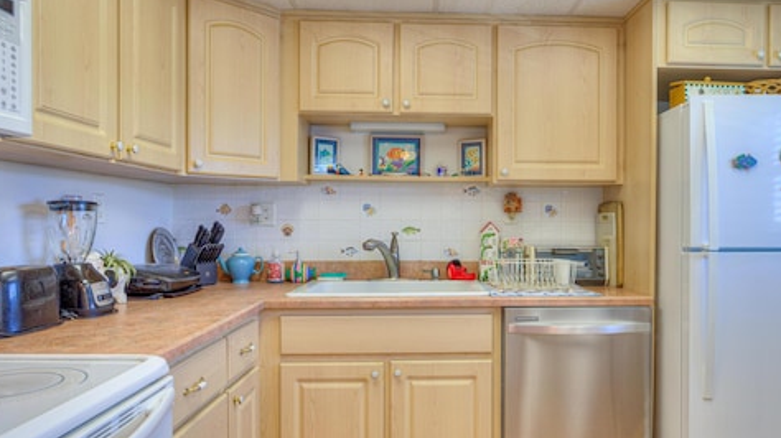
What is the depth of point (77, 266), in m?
1.500
